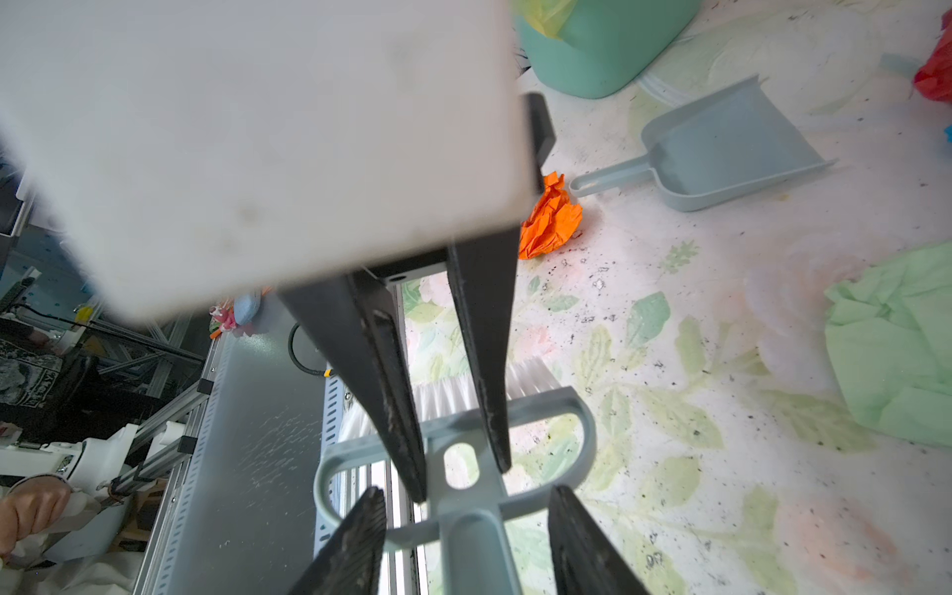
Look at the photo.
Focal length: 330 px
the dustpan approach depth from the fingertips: 28 centimeters
